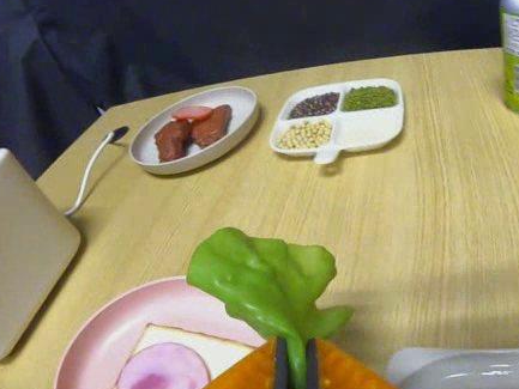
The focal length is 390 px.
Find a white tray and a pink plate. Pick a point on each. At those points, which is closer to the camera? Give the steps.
White tray: pixel (364, 129), depth ≈ 42.0 cm
Pink plate: pixel (168, 303), depth ≈ 29.7 cm
Compare the depths: 29.7 < 42.0
Answer: pink plate
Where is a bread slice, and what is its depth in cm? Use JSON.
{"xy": [221, 351], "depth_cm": 23.2}
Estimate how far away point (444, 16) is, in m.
0.589
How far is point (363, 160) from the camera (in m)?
0.397
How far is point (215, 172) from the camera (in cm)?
46.3
